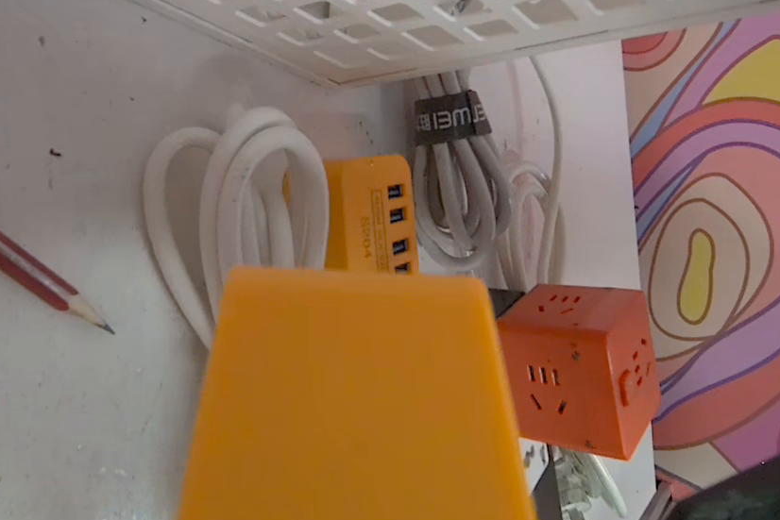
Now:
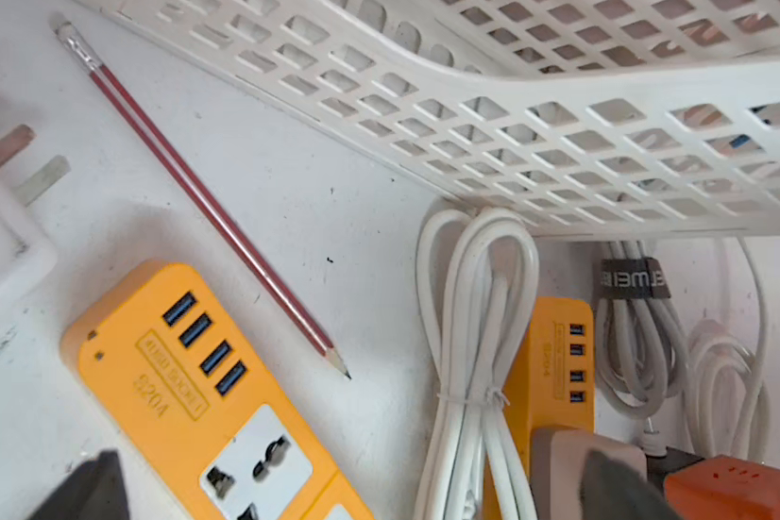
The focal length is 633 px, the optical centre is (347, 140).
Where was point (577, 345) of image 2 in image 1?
[396, 210]
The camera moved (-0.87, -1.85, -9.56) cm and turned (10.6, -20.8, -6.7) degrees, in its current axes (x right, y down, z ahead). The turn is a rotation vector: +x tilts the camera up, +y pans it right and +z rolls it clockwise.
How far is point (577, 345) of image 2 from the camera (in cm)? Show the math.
Same point in image 1: (396, 210)
Lens distortion: small, but non-square pixels can throw off triangulation
Depth by eye ≈ 33.2 cm
